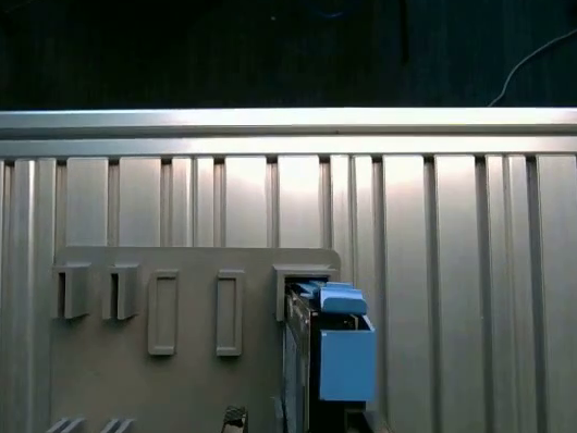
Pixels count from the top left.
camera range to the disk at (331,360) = 15.9 centimetres
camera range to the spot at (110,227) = 31.8 centimetres
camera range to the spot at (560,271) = 32.9 centimetres
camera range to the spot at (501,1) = 124.2 centimetres
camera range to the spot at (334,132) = 33.3 centimetres
